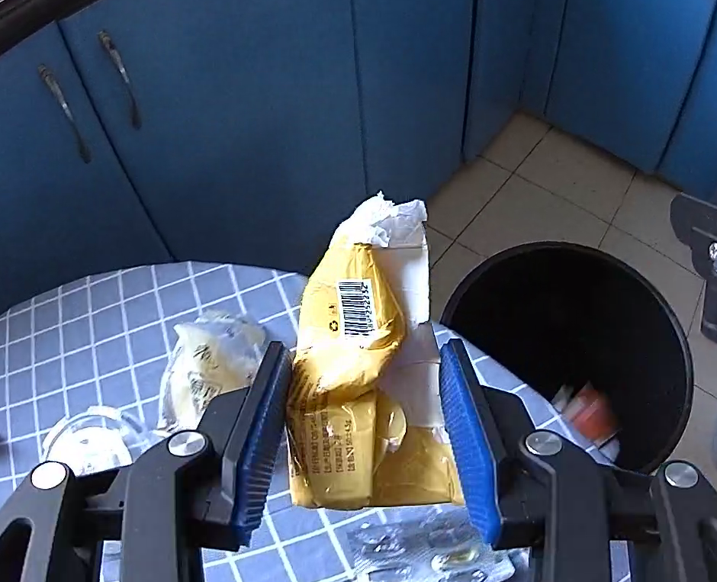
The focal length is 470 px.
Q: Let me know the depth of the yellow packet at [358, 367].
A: 10.7 cm
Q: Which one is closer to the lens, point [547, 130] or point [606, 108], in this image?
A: point [606, 108]
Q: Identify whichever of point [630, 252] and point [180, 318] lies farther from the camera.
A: point [630, 252]
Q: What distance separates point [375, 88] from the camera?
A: 70.4 cm
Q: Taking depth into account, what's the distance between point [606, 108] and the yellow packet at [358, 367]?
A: 129.4 cm
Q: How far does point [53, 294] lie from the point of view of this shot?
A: 30.1 cm
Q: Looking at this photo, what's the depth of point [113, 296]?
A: 29.8 cm
